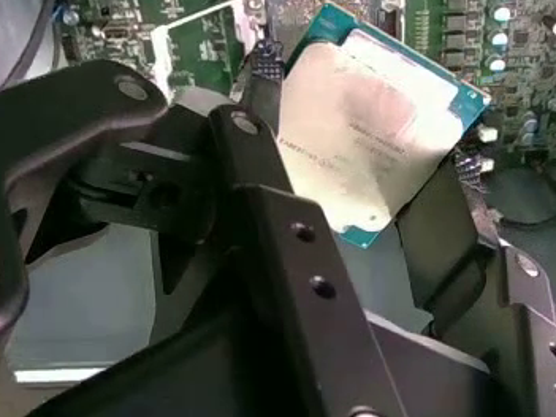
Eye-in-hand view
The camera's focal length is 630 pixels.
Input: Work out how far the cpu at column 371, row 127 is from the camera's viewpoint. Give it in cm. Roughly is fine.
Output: 14 cm
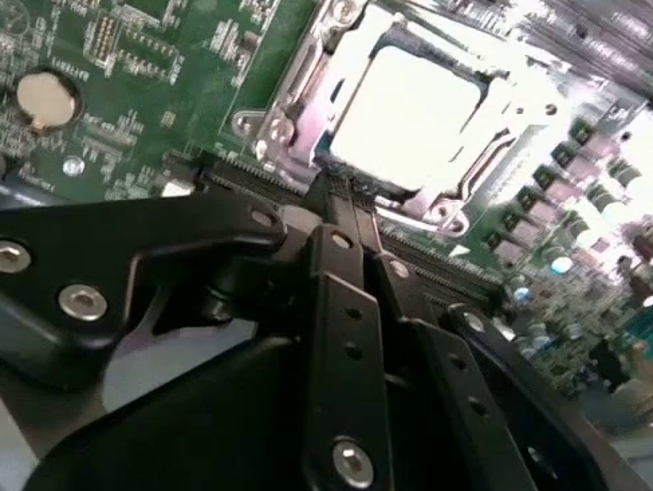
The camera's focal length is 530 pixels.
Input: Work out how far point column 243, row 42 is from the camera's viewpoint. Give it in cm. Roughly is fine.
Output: 18 cm
